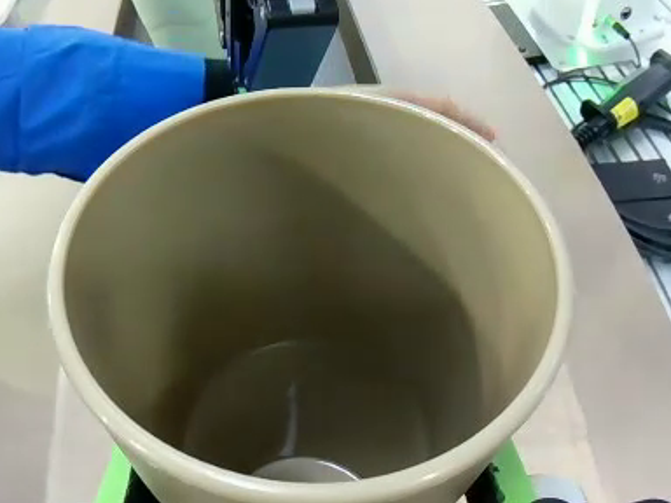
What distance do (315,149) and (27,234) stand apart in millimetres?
510

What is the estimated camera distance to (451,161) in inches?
4.74

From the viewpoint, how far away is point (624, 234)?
47.4cm

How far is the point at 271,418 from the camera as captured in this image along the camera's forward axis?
17.9 cm

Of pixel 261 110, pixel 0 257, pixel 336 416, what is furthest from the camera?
pixel 0 257

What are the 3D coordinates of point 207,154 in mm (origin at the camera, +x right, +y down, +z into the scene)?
(-26, -19, 124)

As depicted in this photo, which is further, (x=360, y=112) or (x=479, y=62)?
(x=479, y=62)

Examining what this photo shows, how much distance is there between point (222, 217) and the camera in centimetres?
13.7

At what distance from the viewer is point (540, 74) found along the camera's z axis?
32.68 inches

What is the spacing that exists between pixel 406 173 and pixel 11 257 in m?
0.516

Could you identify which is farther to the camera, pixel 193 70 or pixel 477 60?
pixel 477 60

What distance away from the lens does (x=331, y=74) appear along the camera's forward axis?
0.635 metres

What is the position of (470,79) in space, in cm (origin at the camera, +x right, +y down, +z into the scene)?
(13.8, -17.1, 61.2)

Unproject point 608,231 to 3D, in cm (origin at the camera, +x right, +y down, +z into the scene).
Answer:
(22.1, -1.4, 47.9)

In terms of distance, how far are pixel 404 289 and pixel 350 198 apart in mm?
27

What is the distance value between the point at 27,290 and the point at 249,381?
0.417 m

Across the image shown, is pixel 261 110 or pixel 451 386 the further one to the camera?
pixel 451 386

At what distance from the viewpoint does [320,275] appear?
158 mm

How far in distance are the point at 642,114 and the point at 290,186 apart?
746 mm

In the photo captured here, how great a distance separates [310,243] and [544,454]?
299 millimetres

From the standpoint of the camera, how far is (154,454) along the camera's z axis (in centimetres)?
7.3

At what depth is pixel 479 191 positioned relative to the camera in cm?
11.8

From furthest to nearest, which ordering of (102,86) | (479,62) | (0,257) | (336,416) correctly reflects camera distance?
(479,62)
(0,257)
(102,86)
(336,416)
